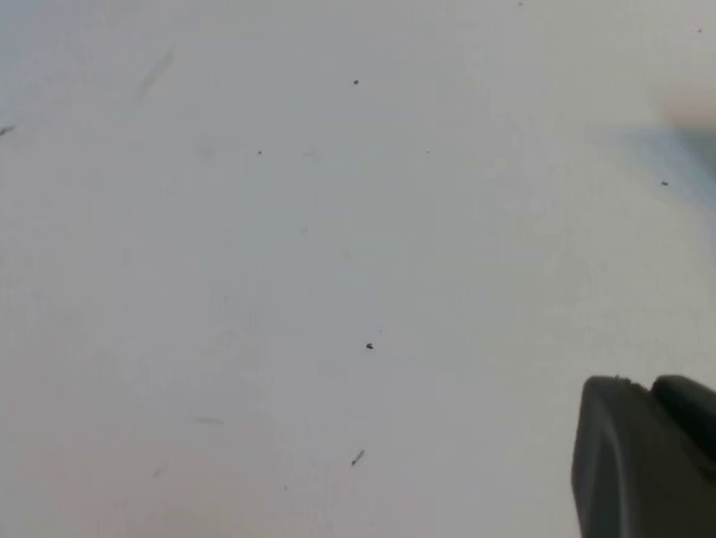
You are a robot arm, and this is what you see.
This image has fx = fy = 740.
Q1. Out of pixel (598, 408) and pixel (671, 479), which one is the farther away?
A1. pixel (598, 408)

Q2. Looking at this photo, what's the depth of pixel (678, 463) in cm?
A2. 8.1

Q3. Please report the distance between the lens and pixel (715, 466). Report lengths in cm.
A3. 8.3

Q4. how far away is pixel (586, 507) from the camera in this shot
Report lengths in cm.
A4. 10.3

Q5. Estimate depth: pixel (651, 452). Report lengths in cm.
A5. 8.4

